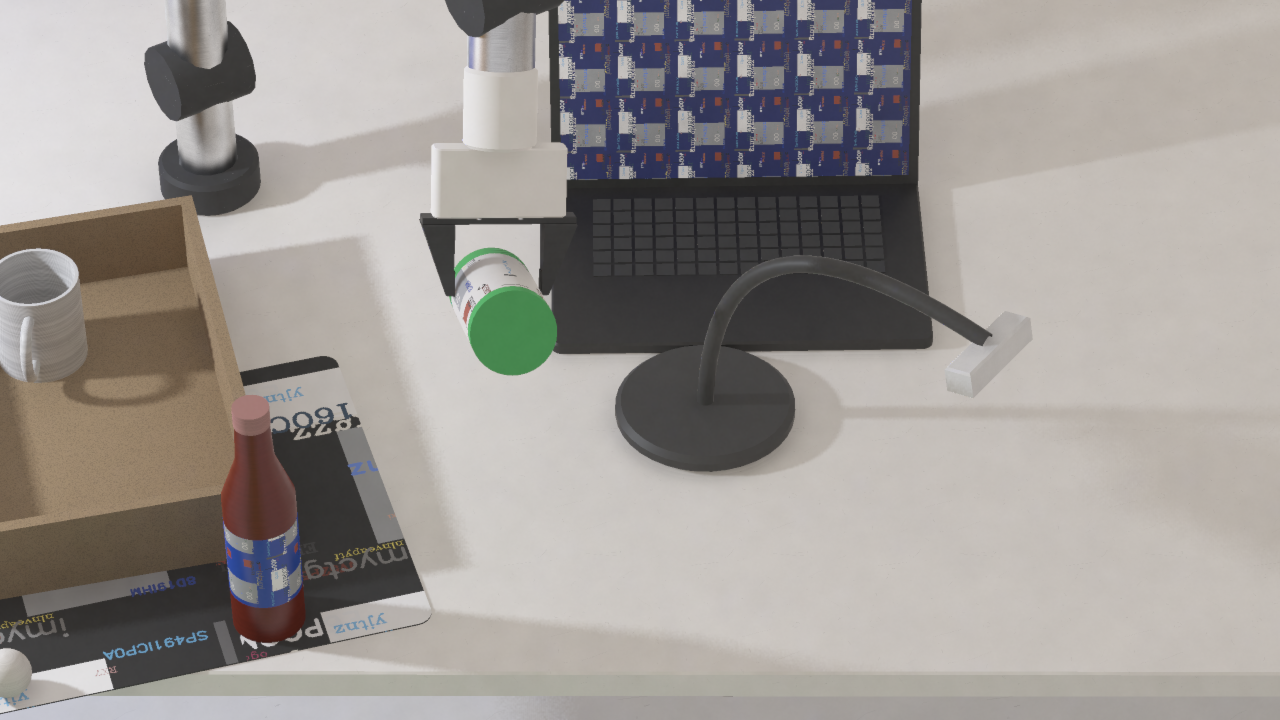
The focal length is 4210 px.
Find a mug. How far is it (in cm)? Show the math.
Pixel: (41, 316)
Endpoints: (43, 382), (44, 249)
Size in the image = √((44 - 43)² + (382 - 249)²) = 133 px
True size ≈ 11.7 cm
Distance from the camera = focal length × true size / size in the image = 4210 × 11.7 / 133 = 370.4 cm
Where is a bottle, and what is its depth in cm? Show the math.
Pixel: (503, 312)
Endpoints: (464, 330), (540, 292)
Size in the image = √((540 - 464)² + (330 - 292)²) = 85 px
True size ≈ 6.7 cm
Distance from the camera = focal length × true size / size in the image = 4210 × 6.7 / 85 = 331.8 cm
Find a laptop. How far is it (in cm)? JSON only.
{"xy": [737, 171], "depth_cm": 388.2}
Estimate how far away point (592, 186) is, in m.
3.89
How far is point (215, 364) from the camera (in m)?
3.69
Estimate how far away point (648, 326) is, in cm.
373.7
